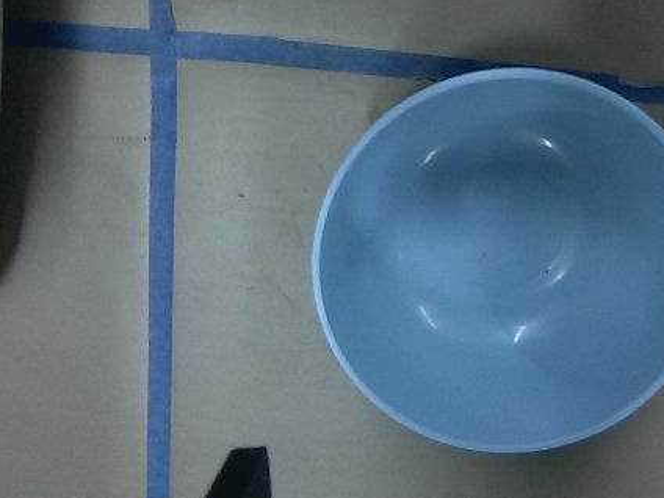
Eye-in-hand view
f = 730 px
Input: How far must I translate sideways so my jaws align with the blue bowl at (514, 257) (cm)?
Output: 2.1 centimeters to the right.
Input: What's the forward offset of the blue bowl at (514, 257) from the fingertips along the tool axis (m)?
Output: About 0.139 meters.
